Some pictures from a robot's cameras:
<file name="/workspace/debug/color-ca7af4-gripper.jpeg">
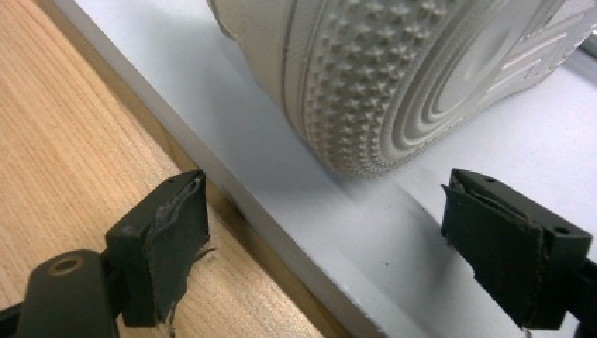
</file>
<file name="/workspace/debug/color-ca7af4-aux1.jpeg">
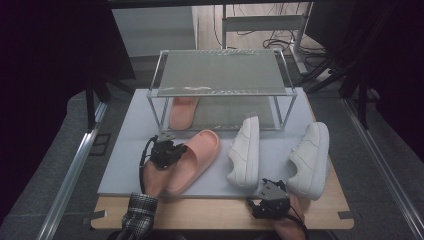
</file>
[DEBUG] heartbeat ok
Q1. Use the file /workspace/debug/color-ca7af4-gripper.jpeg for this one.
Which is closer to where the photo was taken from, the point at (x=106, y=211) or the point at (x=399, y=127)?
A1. the point at (x=399, y=127)

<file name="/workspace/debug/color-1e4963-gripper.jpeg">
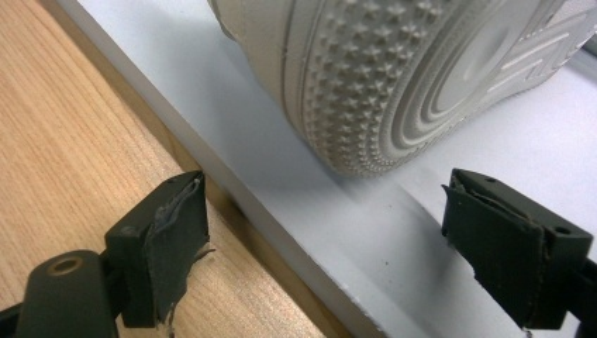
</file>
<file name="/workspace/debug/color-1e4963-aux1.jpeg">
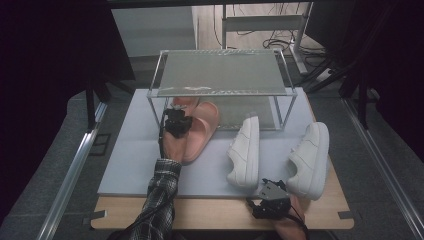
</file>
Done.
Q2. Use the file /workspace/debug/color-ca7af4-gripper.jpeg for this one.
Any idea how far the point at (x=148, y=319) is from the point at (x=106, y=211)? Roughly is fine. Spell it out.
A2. two inches

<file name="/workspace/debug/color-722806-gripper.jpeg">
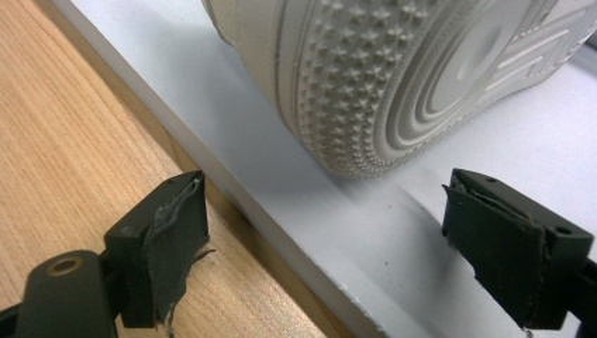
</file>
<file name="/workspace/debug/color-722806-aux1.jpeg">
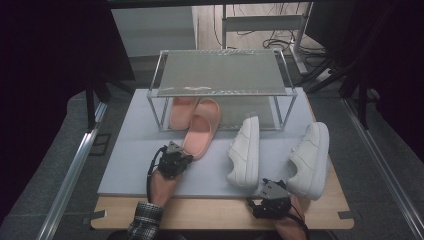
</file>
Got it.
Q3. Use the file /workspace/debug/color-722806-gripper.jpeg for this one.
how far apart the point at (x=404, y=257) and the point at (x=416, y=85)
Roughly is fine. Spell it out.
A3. two inches

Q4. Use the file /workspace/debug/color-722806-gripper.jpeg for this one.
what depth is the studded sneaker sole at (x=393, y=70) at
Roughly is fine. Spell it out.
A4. two inches

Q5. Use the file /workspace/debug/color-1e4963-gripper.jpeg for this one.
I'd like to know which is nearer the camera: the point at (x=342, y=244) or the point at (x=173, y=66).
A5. the point at (x=342, y=244)

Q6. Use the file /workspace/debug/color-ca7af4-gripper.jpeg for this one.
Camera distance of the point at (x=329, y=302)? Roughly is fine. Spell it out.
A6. four inches

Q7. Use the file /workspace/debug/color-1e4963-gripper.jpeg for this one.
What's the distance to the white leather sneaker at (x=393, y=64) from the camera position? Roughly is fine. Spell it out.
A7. two inches

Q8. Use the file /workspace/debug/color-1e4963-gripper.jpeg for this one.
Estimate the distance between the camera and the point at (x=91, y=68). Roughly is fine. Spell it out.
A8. five inches

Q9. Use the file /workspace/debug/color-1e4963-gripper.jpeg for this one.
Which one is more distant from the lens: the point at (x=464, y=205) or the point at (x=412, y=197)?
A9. the point at (x=412, y=197)

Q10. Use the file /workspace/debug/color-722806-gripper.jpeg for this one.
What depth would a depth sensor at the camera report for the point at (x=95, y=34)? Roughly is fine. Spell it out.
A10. five inches

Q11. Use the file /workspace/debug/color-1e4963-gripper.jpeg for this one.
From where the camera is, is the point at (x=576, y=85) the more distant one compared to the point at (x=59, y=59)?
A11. yes

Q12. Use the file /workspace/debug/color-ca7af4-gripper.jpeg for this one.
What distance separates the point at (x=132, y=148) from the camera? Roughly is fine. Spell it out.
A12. five inches

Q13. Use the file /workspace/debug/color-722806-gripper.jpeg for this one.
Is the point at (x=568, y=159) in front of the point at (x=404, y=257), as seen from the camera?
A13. no

